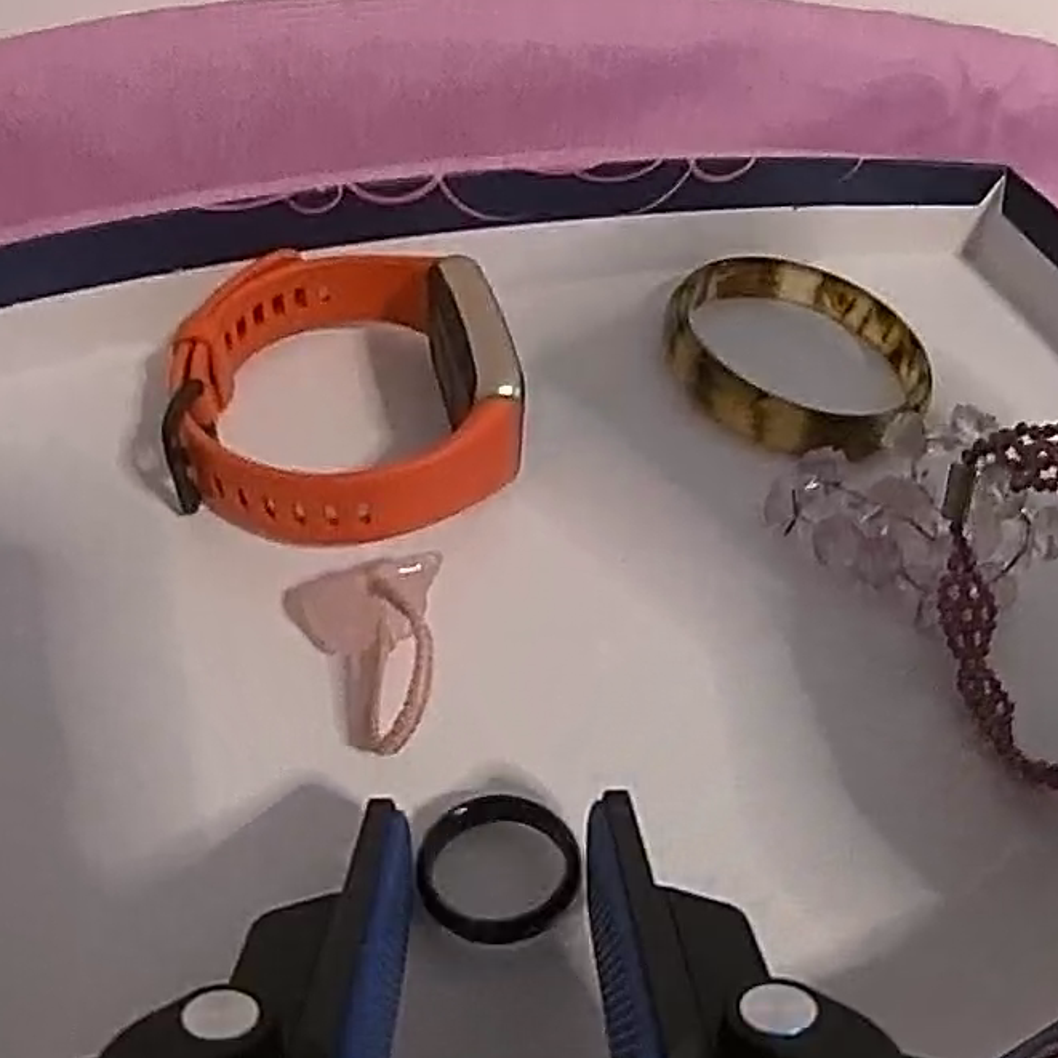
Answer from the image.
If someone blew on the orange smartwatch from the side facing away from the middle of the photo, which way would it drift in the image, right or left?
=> Right
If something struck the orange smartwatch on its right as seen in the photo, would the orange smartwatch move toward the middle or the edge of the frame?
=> The edge
